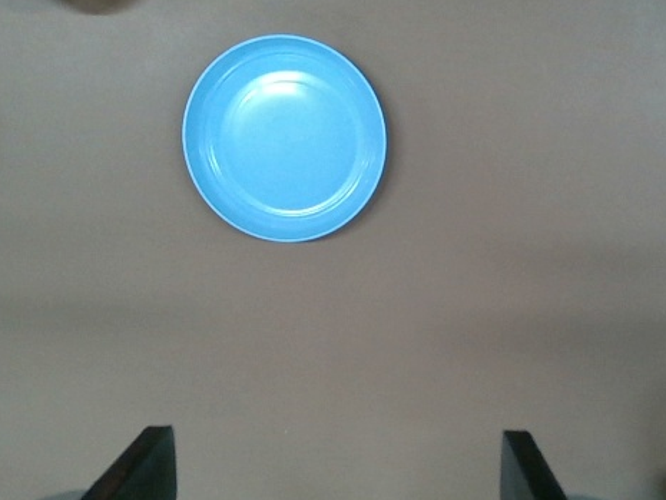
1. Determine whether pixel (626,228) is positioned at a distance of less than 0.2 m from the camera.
no
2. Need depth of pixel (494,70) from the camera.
0.526 m
